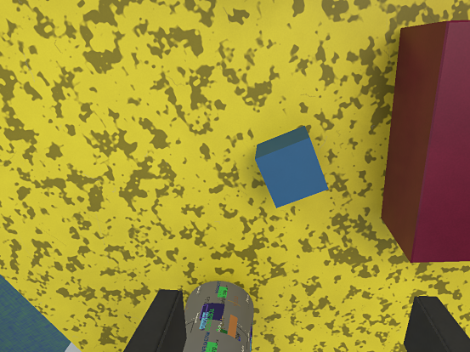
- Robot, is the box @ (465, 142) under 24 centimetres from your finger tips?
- Yes
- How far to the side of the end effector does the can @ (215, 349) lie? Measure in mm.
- 41 millimetres left to line up with the can @ (215, 349).
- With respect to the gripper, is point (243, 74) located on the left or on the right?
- I'm going with left.
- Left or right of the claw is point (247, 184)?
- Should be left.
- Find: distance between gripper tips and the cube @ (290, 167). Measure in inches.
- My estimate: 4.1 inches.
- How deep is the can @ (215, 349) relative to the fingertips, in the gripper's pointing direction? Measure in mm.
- The can @ (215, 349) is 67 millimetres ahead.
